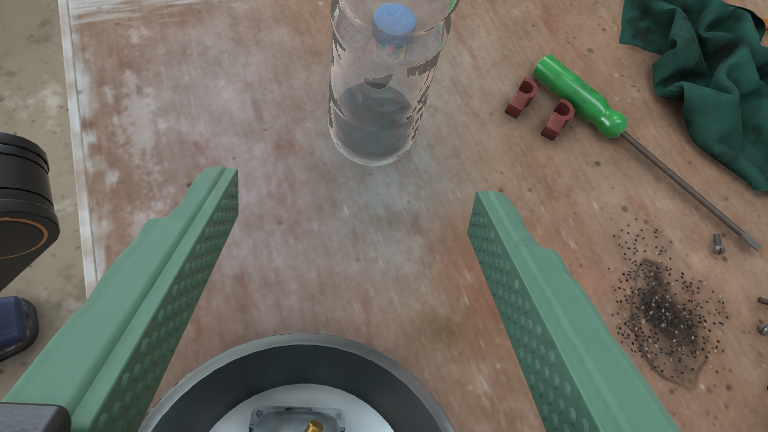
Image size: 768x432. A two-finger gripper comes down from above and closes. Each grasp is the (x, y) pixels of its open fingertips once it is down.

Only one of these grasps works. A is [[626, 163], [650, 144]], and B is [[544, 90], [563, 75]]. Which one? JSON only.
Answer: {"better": "A", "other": "off_balance"}

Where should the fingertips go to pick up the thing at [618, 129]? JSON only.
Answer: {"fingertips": [[628, 163], [648, 144]]}

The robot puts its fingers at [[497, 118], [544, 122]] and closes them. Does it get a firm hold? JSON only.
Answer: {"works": false, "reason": "slips"}

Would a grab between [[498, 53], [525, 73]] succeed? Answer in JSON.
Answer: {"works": false, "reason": "misses"}

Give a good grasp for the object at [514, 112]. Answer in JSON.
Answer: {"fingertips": [[504, 90], [538, 111]]}

